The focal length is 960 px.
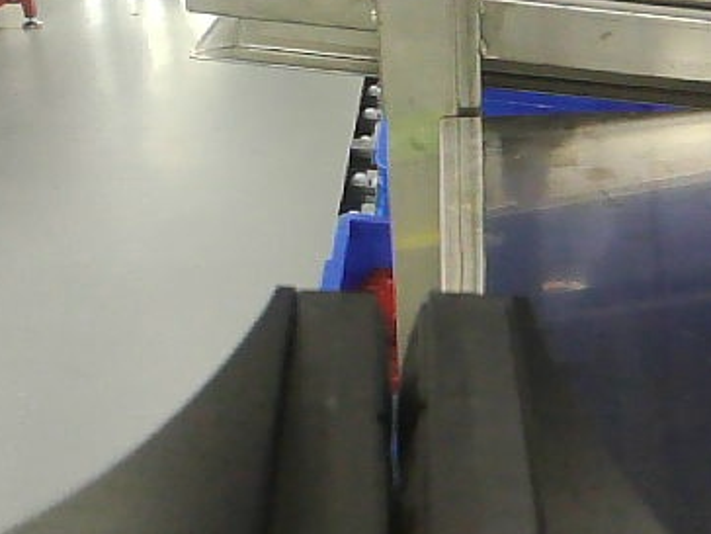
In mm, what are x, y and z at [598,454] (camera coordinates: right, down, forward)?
(22, 16, 89)

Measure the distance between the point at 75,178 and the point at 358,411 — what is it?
7.317 ft

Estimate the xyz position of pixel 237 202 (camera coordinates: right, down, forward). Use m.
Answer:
(-0.269, -0.146, 2.194)

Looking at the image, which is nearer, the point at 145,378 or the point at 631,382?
the point at 631,382

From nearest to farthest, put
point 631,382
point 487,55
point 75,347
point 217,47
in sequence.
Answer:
point 631,382, point 487,55, point 217,47, point 75,347

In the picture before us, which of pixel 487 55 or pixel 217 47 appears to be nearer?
pixel 487 55

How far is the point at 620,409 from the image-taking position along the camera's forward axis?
14.00 inches

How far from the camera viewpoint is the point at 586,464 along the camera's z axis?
0.087 meters

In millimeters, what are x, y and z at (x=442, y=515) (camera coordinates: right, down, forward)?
(7, 20, 80)

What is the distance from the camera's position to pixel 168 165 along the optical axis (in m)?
2.336

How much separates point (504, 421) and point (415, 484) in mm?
11

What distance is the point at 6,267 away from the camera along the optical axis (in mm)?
1891

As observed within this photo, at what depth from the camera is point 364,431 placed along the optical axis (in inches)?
3.69

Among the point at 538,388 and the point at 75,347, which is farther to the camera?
the point at 75,347

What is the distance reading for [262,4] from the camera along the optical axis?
621 millimetres

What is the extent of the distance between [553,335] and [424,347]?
30.1 cm

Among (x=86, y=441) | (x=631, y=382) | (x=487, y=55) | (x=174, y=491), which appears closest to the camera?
(x=174, y=491)

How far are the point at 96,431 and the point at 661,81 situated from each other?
1167mm

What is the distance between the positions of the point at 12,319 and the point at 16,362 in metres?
0.125

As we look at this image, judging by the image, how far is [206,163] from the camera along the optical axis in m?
2.356

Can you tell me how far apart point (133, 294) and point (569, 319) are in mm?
1527

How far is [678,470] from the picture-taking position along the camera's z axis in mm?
327

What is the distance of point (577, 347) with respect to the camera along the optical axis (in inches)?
15.10
